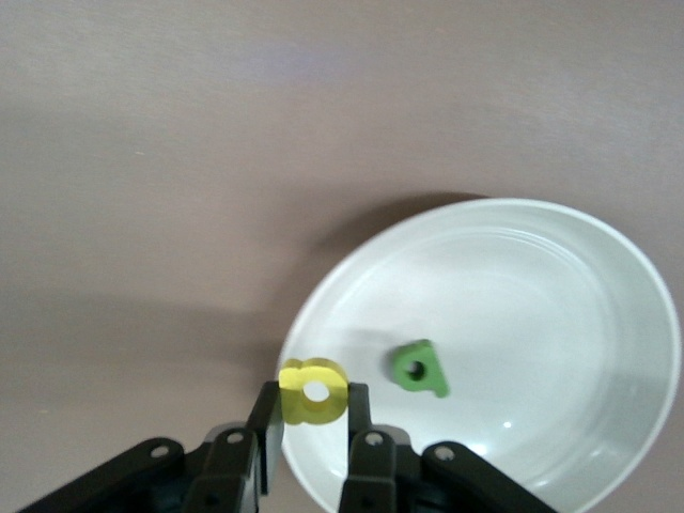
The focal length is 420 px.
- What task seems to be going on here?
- The gripper seems to be putting small coloured pieces into a white dish or taking them out of it.
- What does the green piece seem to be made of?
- The green piece seems to be made of plastic or foam.
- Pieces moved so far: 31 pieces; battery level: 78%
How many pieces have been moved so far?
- So far, 31 pieces have been moved.
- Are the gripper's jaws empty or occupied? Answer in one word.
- Occupied
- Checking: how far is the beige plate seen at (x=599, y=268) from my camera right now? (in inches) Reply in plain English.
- In this image, the depth of the beige plate seen at (x=599, y=268) is roughly 8 in.
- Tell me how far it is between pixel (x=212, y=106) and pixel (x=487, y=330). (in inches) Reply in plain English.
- Measured point to point, pixel (x=212, y=106) and pixel (x=487, y=330) are 7 in apart.
